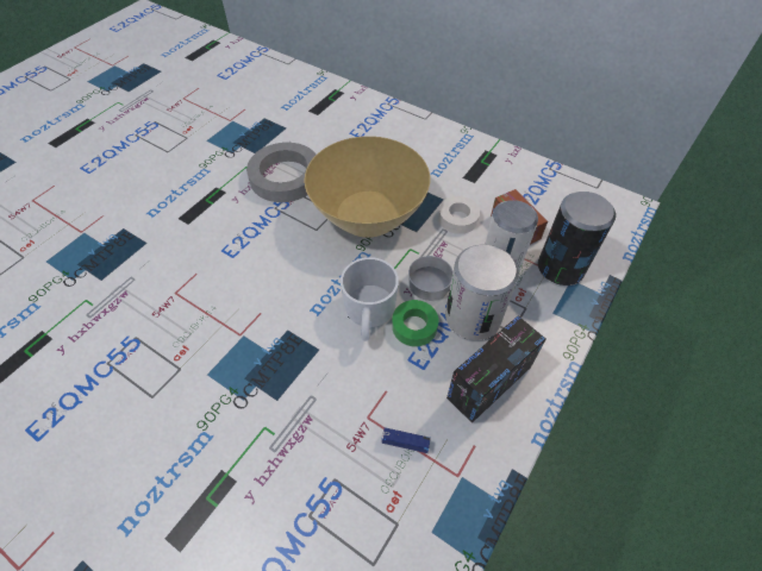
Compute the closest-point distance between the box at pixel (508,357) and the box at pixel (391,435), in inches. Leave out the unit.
2
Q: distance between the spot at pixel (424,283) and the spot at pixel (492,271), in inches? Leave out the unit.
6
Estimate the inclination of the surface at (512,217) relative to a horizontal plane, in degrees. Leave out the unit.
0
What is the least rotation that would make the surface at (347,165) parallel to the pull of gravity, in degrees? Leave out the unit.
30
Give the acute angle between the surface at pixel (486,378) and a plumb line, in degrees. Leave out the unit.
90
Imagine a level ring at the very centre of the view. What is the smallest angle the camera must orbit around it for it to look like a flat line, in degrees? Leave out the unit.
55
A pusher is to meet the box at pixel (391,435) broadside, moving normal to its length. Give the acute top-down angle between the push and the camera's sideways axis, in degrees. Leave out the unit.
77
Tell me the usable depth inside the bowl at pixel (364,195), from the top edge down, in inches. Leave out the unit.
3
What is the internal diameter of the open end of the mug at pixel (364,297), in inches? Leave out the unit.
3
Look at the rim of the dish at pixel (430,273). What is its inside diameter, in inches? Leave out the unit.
2
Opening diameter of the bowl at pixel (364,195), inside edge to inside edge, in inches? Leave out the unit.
7
